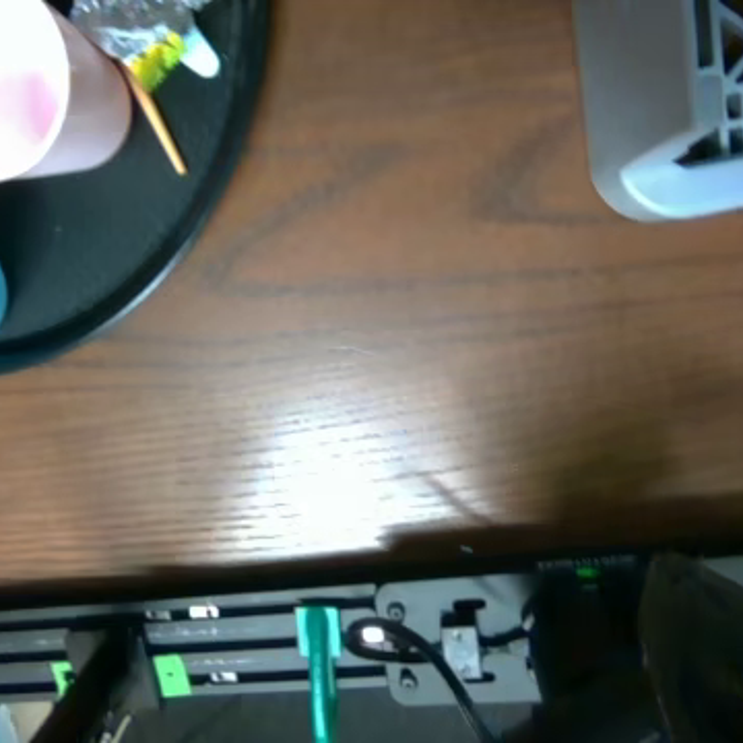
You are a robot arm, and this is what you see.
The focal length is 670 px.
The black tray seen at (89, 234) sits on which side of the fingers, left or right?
Left

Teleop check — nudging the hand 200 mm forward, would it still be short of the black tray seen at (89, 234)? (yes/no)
Yes

